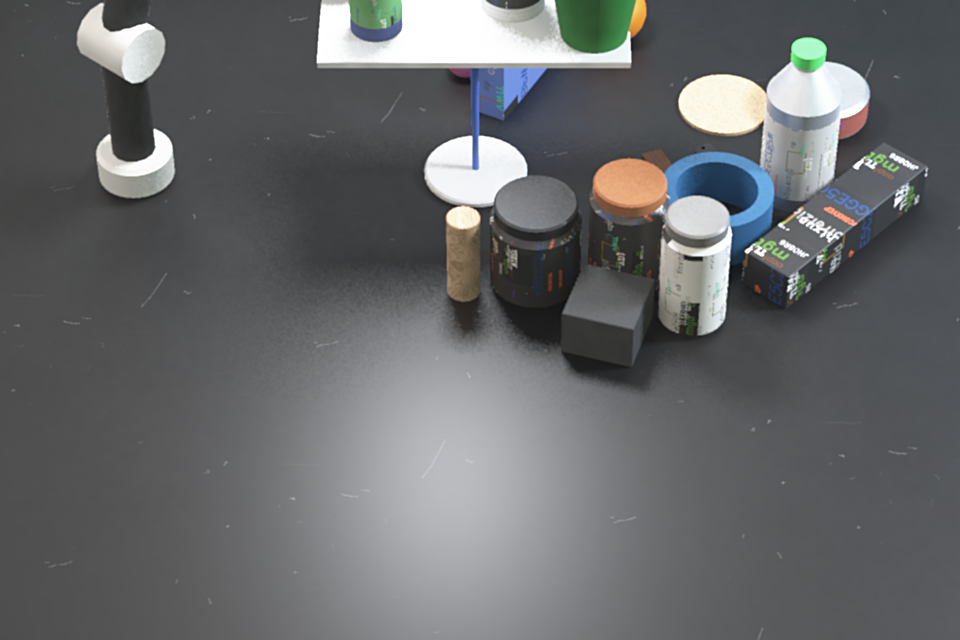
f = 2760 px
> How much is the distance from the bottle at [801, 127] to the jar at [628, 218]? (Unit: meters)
0.20 metres
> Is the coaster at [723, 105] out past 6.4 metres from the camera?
No
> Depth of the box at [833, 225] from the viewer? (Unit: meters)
2.50 metres
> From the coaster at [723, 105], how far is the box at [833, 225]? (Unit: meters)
0.23 metres
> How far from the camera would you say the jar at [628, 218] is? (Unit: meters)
2.41 metres
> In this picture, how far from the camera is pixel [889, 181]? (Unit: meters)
2.54 metres
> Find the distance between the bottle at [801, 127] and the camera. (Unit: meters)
2.50 metres
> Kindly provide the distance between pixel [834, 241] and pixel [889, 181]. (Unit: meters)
0.10 metres
